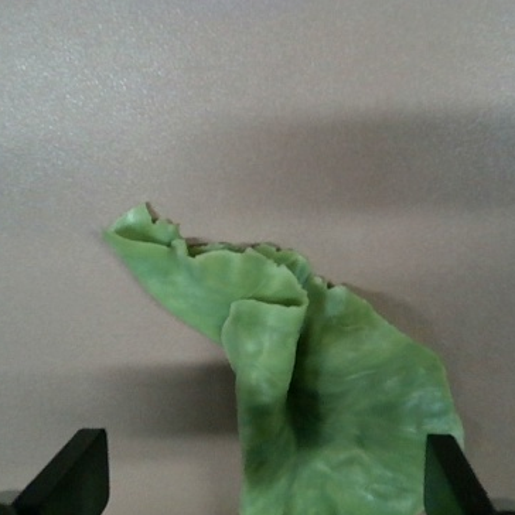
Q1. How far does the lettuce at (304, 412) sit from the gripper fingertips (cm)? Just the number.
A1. 2.9

